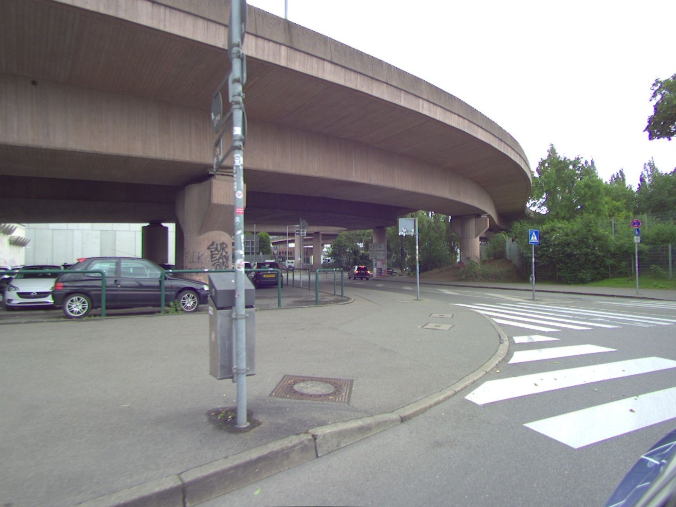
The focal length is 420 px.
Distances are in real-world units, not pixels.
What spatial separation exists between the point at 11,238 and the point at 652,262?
205 feet

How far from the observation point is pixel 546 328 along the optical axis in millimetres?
8956

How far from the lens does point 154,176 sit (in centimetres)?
1678

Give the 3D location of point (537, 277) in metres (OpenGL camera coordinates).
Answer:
(15.91, -1.82, -34.46)

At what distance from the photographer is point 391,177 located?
23.4 metres

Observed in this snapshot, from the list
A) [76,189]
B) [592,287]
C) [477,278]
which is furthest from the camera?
[477,278]

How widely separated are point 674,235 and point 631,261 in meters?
2.75

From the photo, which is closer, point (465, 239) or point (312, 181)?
point (312, 181)

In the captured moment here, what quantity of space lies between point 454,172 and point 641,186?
7127 centimetres

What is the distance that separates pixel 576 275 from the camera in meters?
30.6

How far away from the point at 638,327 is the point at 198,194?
14.5 meters

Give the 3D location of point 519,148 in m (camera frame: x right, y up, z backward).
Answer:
(12.67, 7.09, -29.89)

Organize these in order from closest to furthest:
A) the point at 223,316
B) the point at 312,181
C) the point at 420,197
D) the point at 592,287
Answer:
the point at 223,316
the point at 312,181
the point at 592,287
the point at 420,197

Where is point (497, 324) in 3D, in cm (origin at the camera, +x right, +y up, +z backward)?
(336, -144, -905)

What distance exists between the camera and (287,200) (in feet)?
107

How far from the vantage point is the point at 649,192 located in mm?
74504

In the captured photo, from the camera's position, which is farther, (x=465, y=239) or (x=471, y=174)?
(x=465, y=239)

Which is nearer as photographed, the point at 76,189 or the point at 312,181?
the point at 312,181

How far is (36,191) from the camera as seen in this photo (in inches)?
824

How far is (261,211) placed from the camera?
106ft

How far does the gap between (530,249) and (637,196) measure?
180 feet

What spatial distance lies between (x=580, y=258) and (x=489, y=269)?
981cm

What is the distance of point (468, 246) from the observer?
43.7m
